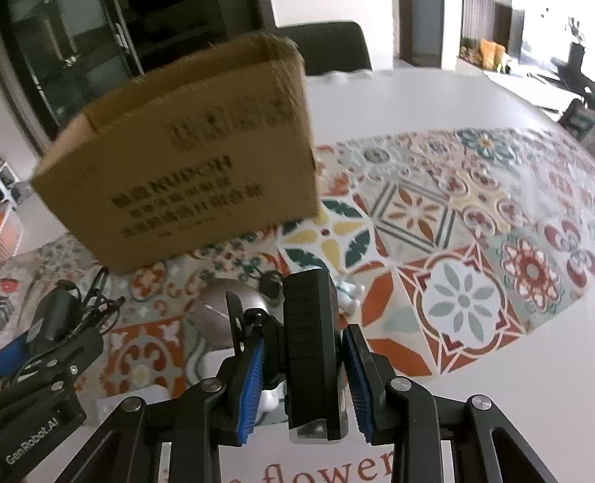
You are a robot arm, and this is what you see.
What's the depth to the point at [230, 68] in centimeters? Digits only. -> 24.9
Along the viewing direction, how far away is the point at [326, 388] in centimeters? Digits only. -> 8.8
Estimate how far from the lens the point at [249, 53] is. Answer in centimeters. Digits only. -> 24.1
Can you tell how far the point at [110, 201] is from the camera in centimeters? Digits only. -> 18.1
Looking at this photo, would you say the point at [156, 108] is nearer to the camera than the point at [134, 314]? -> Yes.
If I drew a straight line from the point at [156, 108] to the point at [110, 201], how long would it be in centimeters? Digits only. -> 8.9
